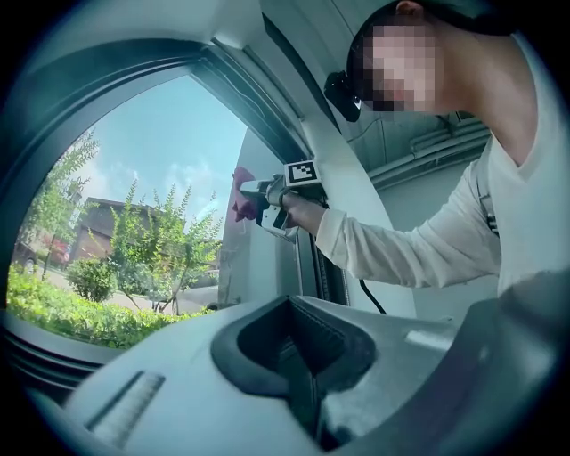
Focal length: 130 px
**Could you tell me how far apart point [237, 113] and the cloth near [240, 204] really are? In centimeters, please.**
49.1

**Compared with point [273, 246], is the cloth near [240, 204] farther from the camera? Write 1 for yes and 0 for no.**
0

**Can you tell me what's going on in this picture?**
A person in a white long-sleeved top, with their face pixelated, reaches toward a window with a hand-held gripper device holding a reddish cloth.

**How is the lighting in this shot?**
Bright daylight comes through the window, while the interior is dimmer with a bluish-green tint.

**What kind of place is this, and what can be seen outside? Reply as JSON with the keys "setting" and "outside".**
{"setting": "beside a large window, in what looks like a vehicle interior", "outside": ["green bushes", "small trees", "a building", "blue sky"]}

